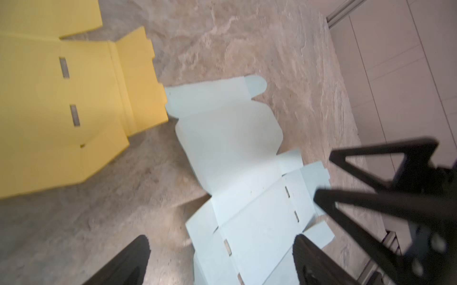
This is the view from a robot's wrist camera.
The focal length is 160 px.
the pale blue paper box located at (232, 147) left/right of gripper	Right
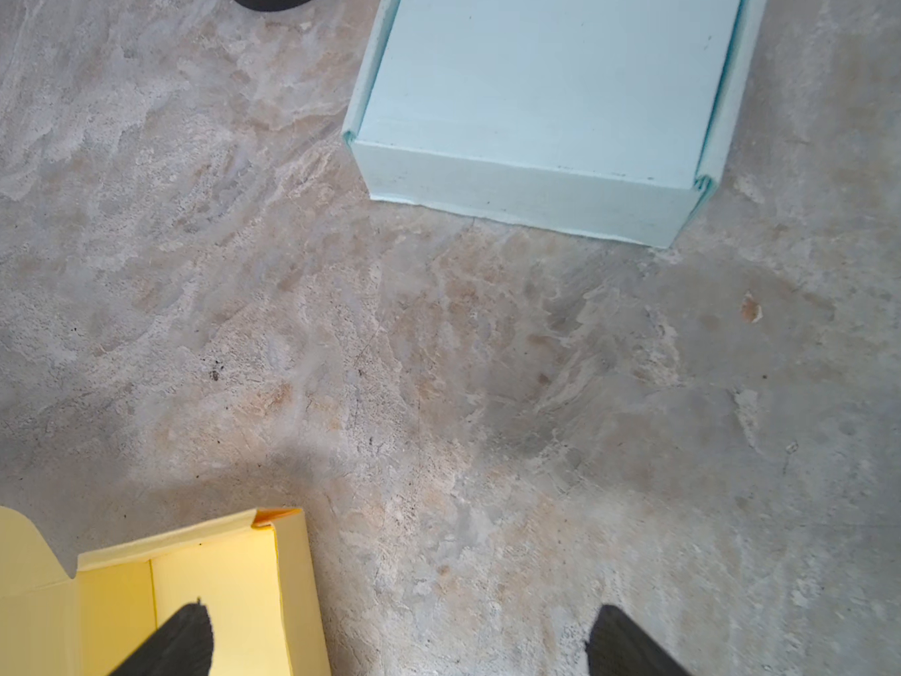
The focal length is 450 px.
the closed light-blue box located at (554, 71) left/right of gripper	Right
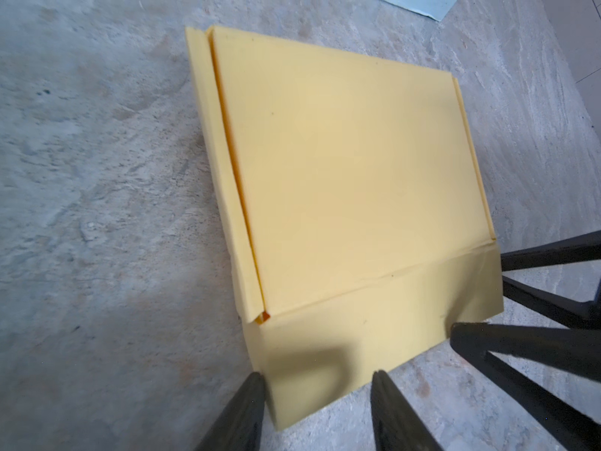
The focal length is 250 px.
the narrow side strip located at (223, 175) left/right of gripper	Left
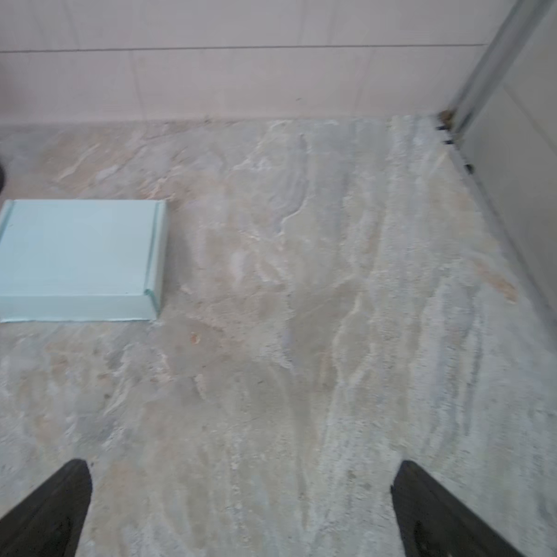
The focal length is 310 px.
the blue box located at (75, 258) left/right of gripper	Left
